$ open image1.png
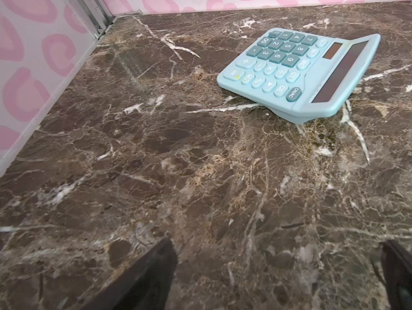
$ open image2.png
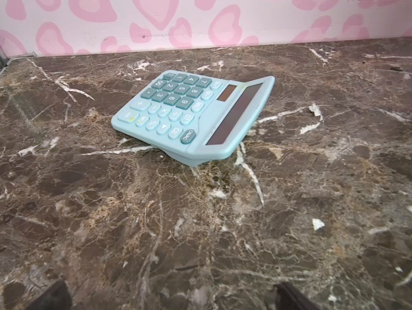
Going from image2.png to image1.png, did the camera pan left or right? Left.
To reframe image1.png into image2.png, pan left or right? Right.
